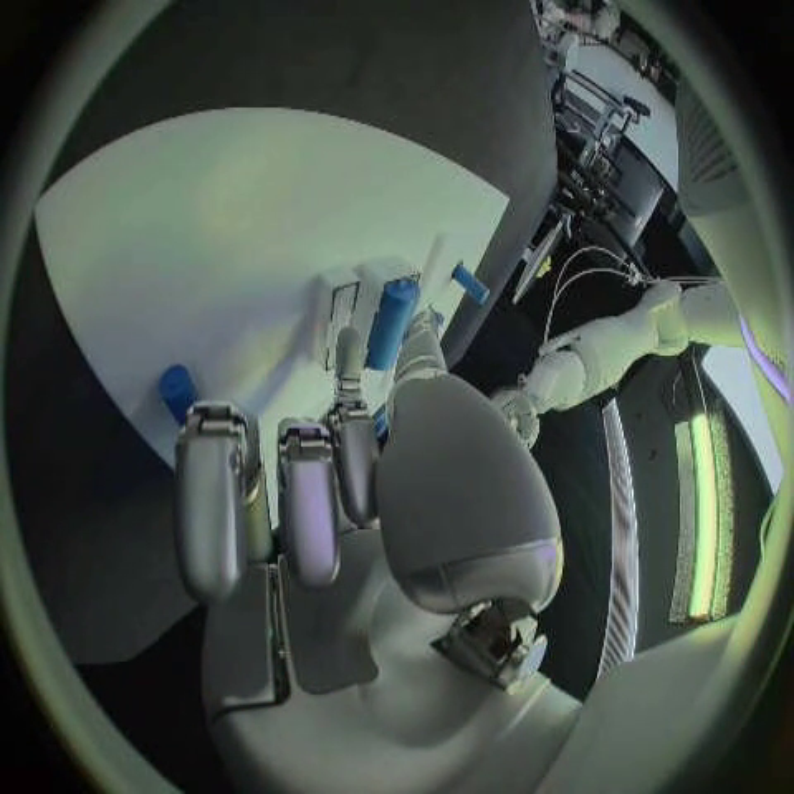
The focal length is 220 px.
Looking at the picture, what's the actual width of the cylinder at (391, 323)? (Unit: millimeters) 21mm.
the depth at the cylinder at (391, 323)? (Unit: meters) 0.145m.
